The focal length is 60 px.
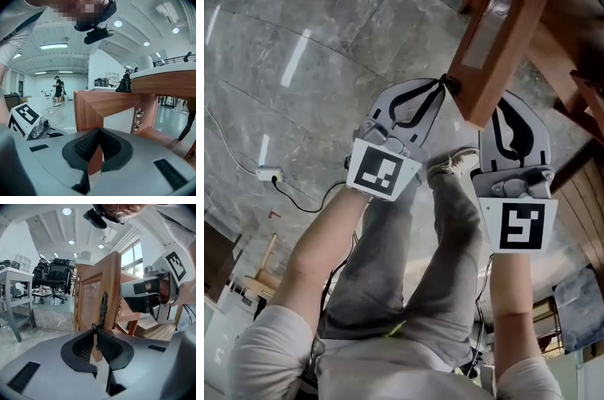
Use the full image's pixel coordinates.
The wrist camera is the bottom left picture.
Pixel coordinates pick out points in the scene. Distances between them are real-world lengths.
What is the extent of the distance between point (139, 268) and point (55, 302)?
466.5cm

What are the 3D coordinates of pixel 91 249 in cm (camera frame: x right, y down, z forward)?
(-73.6, -633.6, 552.4)

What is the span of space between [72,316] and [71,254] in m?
8.765

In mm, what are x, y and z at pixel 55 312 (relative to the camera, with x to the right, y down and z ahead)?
(-592, 143, 676)

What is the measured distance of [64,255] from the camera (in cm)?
594.7

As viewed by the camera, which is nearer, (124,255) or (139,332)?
(139,332)

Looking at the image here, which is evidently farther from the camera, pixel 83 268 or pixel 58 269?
pixel 58 269

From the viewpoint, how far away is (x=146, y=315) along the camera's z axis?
1.201m

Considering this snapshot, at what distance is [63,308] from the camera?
85.2cm

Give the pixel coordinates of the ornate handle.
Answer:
(103, 305)

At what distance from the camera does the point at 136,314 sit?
1.623 ft

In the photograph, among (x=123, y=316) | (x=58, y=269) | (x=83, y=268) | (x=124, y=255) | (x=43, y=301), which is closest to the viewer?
(x=83, y=268)

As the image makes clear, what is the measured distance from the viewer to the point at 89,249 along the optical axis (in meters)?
5.488

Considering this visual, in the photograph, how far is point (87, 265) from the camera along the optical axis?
0.307 m

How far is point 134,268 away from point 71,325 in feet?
15.708

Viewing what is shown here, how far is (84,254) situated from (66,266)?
144.0 cm

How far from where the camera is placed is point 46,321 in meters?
0.647

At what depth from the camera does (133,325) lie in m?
0.575
